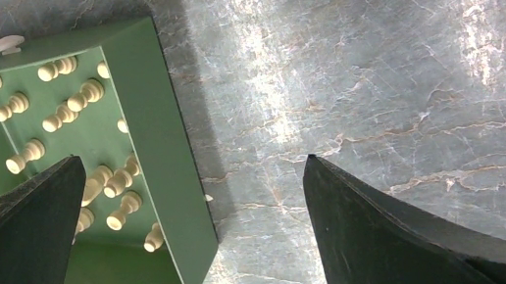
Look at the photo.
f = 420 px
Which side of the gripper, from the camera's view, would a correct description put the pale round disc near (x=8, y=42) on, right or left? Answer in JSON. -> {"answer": "left"}
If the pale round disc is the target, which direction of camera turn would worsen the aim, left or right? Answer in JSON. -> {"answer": "right"}
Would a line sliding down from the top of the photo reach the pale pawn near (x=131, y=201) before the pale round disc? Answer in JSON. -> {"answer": "no"}
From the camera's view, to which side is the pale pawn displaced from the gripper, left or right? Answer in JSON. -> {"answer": "left"}
